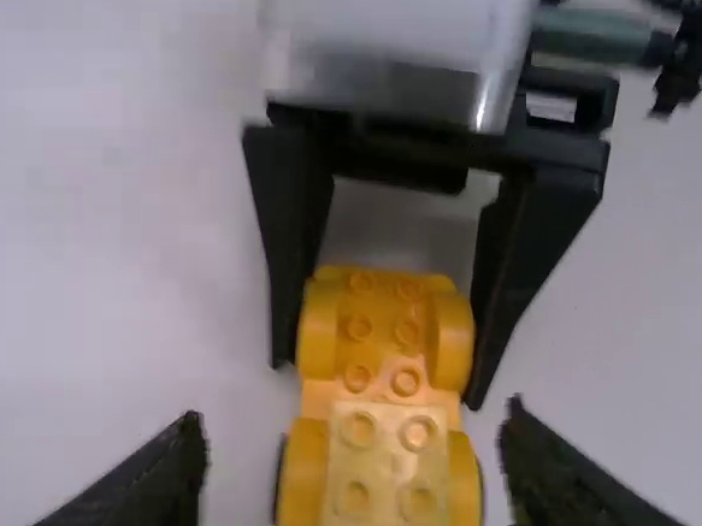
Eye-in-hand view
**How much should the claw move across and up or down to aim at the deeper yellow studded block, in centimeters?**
0.9 right, 2.8 down

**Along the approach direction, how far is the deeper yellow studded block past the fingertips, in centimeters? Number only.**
1.5

